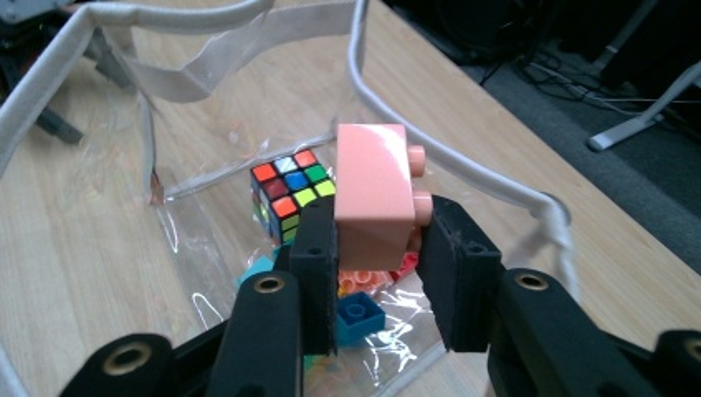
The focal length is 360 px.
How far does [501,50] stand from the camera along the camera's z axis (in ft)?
5.455

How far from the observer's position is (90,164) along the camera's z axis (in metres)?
0.340

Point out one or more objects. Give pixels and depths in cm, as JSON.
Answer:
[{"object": "colour cube", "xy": [291, 189], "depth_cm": 28.7}, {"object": "pink block", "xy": [374, 192], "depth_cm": 8.8}]

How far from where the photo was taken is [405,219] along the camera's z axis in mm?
84

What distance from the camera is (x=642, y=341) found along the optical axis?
32.1cm

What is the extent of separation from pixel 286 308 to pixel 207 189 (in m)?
0.309

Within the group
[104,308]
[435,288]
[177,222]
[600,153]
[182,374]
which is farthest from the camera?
[600,153]

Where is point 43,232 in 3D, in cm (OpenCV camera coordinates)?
(-25.3, 2.8, 29.4)

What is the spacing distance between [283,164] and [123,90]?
0.244m

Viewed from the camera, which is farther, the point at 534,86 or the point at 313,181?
the point at 534,86

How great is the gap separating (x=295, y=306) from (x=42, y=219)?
34.6 centimetres

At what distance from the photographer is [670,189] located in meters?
1.425

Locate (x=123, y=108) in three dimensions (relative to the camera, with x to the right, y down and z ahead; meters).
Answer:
(-0.247, -0.098, 0.389)

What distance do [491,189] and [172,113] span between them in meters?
0.371

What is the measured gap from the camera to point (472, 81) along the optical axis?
20.18 inches

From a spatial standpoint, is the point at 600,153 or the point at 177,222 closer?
the point at 177,222

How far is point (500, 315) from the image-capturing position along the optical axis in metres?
0.069

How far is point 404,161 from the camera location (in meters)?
0.093
